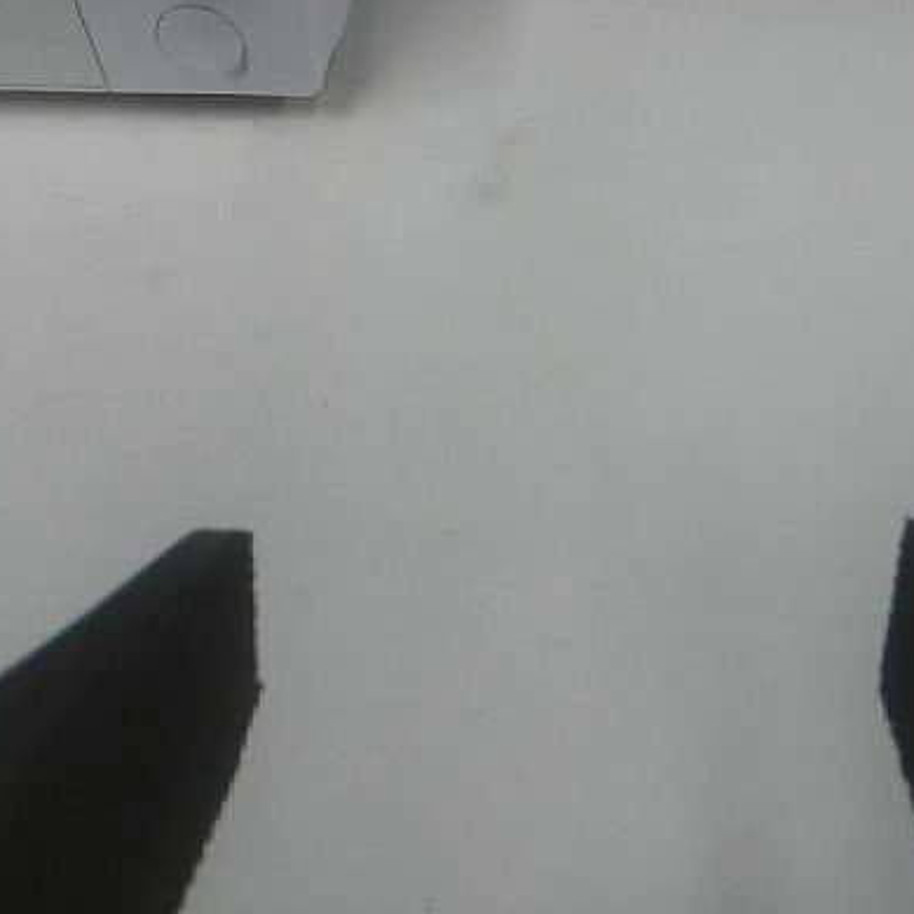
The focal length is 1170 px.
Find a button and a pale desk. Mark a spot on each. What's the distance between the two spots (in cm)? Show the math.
Button: at (202, 38), depth ≈ 49.0 cm
Pale desk: at (713, 258), depth ≈ 47.9 cm
Gap in the image plane ≈ 23.2 cm
Depth gap = 49.0 - 47.9 = 1.1 cm
Total distance = sqrt(gap in the image plane^2 + depth gap^2) = sqrt(23.2^2 + 1.1^2) = 23.2 cm
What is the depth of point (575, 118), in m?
0.533
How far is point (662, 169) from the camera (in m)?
0.512
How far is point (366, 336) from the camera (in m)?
0.451
